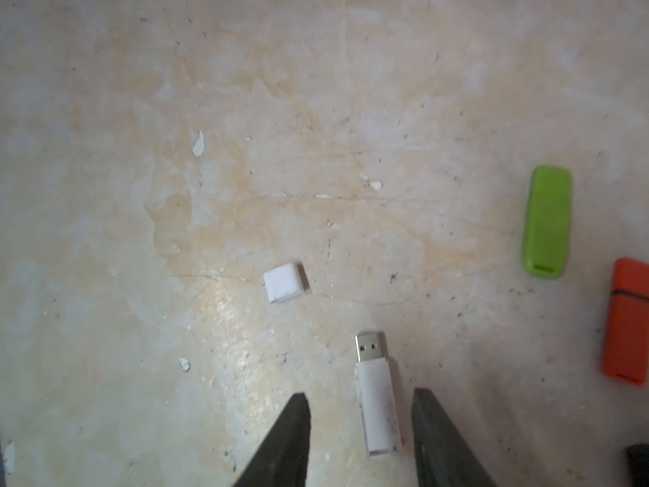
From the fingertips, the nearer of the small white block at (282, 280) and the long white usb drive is the long white usb drive.
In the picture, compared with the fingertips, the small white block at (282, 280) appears higher.
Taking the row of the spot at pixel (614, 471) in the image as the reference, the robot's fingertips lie above it.
